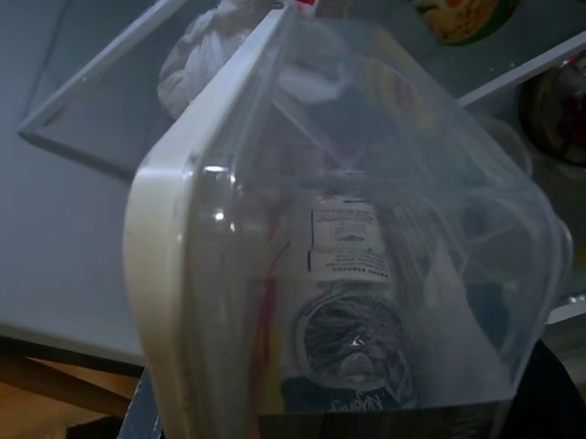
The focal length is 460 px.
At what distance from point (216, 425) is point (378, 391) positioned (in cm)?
2.3

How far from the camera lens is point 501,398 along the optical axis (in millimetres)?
64

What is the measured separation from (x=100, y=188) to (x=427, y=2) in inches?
10.23

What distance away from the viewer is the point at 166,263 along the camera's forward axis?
5.4cm

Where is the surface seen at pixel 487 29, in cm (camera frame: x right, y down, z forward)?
(13.6, -13.2, 30.8)

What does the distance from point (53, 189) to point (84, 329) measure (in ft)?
0.310

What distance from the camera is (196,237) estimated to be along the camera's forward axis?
0.186 ft

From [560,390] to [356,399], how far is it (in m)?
0.029

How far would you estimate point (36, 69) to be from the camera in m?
0.317

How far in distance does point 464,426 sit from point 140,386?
48 mm

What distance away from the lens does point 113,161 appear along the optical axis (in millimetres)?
347

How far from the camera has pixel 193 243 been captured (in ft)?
0.184

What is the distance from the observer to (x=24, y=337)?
26.3cm

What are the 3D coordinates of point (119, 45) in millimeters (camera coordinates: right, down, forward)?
(-103, -104, 266)

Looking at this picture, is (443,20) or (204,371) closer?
(204,371)

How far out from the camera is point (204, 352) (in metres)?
0.059

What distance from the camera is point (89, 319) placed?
0.296 metres

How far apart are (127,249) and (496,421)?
0.182ft

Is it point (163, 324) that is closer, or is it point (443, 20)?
point (163, 324)

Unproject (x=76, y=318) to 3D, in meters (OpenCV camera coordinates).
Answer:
(-0.137, 0.062, 0.291)
